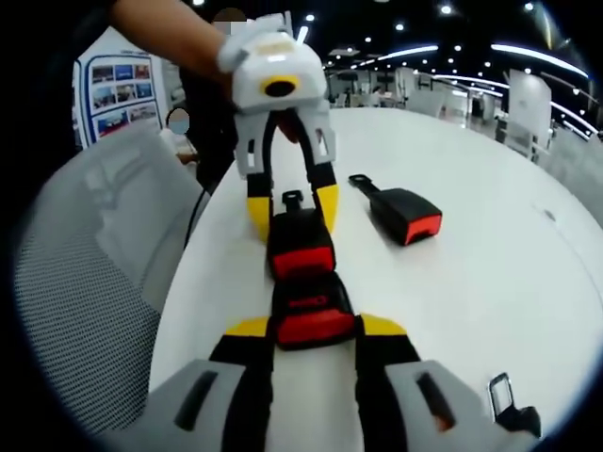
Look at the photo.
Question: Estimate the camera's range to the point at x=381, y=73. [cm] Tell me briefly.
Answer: The estimated depth of the point at x=381, y=73 from the camera is 427.3 centimetres.

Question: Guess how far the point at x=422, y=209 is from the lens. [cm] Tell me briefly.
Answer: The point at x=422, y=209 lies at roughly 16.3 centimetres from the camera.

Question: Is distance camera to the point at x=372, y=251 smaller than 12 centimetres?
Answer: No

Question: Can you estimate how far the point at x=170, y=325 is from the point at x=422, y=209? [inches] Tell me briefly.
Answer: The distance of the point at x=422, y=209 from the point at x=170, y=325 is about 9.8 inches.

